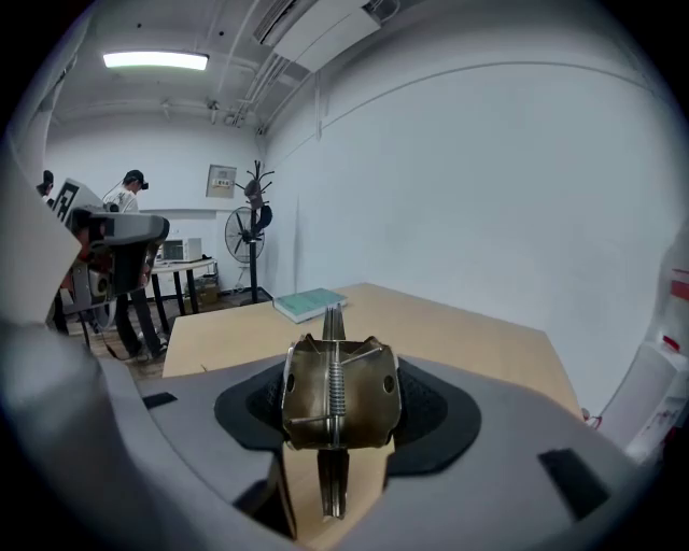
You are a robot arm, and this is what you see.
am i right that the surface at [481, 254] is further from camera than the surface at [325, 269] no
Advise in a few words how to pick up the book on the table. Grip it firmly across its spine and edge.
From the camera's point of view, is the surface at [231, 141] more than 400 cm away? no
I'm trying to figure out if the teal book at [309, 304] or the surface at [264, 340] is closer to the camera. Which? the surface at [264, 340]
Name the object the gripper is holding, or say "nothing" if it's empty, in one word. Clip
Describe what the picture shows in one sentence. A gripper holds a metal spring clip above a light wooden table with a teal book on it, in a white-walled room with a fan, a coat rack and people in the background.
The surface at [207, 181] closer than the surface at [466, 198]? no
